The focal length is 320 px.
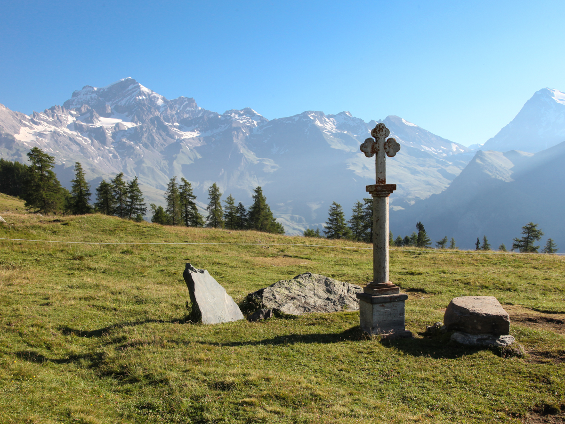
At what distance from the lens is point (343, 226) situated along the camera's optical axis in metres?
61.1

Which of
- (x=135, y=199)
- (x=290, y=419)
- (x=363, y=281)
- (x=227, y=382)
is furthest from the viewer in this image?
(x=135, y=199)

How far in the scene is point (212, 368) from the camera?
648 centimetres

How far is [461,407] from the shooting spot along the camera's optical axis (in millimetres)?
5273

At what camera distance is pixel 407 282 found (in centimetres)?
1677

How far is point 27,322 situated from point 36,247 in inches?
503

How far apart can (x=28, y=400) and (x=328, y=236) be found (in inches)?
2284

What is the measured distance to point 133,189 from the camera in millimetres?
56125

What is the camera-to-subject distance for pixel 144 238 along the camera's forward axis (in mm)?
26016

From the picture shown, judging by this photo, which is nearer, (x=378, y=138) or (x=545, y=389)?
(x=545, y=389)

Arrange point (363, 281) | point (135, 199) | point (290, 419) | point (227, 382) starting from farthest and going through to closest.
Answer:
point (135, 199) → point (363, 281) → point (227, 382) → point (290, 419)

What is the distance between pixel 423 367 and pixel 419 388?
88 centimetres

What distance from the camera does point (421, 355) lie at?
24.0ft

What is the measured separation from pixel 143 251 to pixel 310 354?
17392 mm

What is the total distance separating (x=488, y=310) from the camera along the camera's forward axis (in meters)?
7.95

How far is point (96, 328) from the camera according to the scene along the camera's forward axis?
923cm

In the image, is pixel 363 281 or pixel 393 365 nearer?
pixel 393 365

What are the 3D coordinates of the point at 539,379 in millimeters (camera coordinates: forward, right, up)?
(5980, 4772, -3095)

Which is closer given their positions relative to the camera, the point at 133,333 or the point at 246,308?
the point at 133,333

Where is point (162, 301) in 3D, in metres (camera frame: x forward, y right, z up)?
(12.01, -4.48, -3.34)

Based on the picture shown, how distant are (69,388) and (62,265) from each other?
13.5 m

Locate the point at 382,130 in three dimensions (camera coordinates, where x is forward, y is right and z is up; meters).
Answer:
(9.83, 3.05, 2.48)

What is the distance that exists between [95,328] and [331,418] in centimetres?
745
